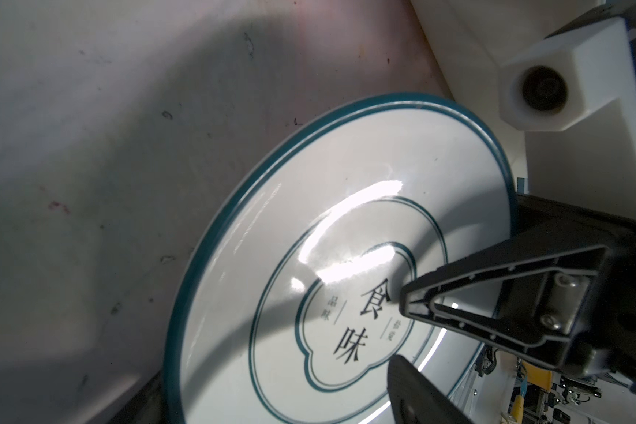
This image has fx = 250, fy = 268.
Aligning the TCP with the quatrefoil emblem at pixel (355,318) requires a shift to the right.
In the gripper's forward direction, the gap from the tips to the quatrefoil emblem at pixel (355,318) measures 3 cm.
